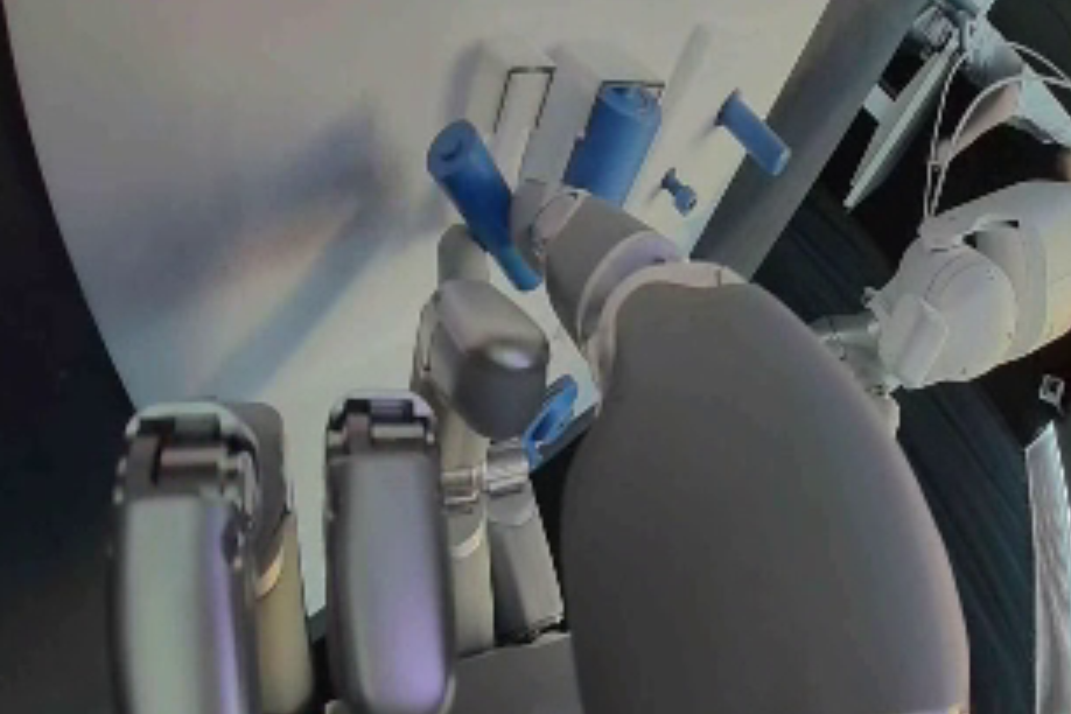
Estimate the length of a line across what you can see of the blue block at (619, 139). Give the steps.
Real size: about 2.4 cm
Opposite edges: (584, 123), (648, 152)
Size in pixels = sqrt((648 - 584)^2 + (152 - 123)^2) = 70 px
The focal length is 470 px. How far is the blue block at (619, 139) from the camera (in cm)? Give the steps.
Depth = focal length * real size / size in pixels = 470 * 2.4 / 70 = 16.1 cm
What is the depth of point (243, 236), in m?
0.11
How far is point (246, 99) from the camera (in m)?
0.09
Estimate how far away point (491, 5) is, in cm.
11.7
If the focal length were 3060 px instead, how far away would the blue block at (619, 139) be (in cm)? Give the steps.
Depth = focal length * real size / size in pixels = 3060 * 2.4 / 70 = 104.9 cm
